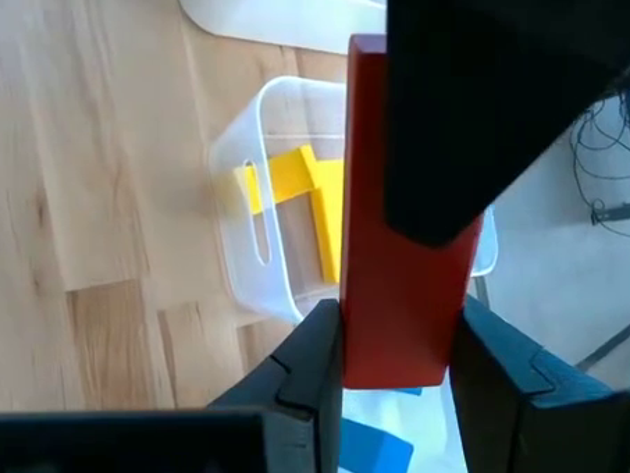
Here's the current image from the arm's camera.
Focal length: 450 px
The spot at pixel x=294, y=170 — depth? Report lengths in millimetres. Relative to the camera, the spot at pixel x=294, y=170 sits at a depth of 312 mm.
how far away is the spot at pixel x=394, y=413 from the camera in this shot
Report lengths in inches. Relative to the camera, the spot at pixel x=394, y=413 sits at a depth of 14.4 in.
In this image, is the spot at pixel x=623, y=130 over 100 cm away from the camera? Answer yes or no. Yes
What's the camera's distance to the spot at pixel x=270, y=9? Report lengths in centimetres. The spot at pixel x=270, y=9 is at a depth of 28.3 cm.
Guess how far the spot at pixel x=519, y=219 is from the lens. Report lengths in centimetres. The spot at pixel x=519, y=219 has a depth from the camera of 206.9 cm.
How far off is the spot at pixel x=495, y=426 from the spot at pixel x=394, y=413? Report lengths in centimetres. The vector from the spot at pixel x=394, y=413 to the spot at pixel x=495, y=426 has a length of 32.4 cm.
